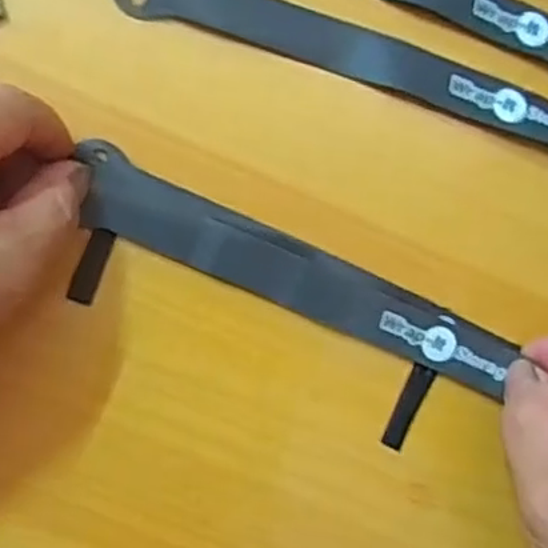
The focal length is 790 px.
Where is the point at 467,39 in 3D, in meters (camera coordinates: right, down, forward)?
(0.073, -0.088, 0.302)

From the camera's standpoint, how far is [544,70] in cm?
30.7

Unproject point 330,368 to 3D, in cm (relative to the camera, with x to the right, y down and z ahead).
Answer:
(2.1, 3.7, 30.6)

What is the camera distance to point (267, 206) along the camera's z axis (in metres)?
0.30

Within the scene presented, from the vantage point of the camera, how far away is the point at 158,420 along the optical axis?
30.0cm

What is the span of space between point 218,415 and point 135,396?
0.03 m

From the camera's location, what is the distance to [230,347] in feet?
0.99

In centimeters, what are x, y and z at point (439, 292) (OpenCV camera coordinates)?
(6.4, 0.7, 30.9)

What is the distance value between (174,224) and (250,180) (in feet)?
0.11

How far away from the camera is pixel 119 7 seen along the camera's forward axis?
290 mm

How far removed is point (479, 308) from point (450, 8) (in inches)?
4.49

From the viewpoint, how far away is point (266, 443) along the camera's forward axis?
30.7 centimetres

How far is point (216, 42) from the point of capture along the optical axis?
0.965ft

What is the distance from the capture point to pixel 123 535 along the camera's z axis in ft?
0.99

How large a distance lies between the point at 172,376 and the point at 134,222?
60 millimetres

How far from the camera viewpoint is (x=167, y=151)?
0.980ft

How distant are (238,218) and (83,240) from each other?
58mm

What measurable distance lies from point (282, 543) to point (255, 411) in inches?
2.12
